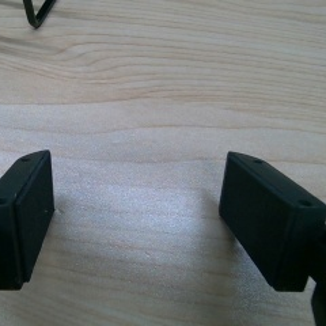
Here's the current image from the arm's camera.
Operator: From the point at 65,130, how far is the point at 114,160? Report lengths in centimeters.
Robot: About 2.5 cm.
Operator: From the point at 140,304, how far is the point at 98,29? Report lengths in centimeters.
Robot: About 13.1 cm.
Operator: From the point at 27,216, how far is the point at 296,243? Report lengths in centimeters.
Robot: About 6.2 cm.
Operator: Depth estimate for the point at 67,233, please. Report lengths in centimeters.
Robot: About 9.8 cm from the camera.
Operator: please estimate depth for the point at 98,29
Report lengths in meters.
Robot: It's 0.150 m away.
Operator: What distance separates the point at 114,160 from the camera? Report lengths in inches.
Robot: 4.5 in or so.
